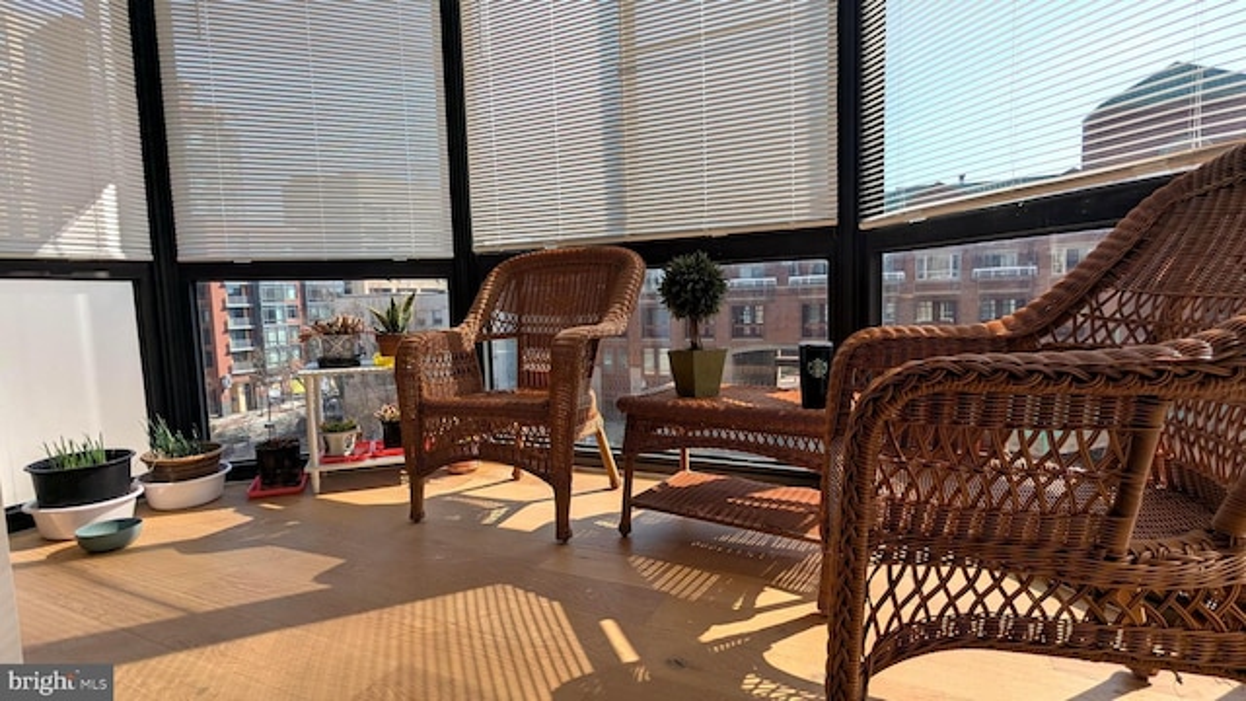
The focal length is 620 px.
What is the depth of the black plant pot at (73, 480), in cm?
213.9
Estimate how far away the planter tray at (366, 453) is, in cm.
269.9
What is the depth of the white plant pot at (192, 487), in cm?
242.0
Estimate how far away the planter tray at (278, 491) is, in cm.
256.2
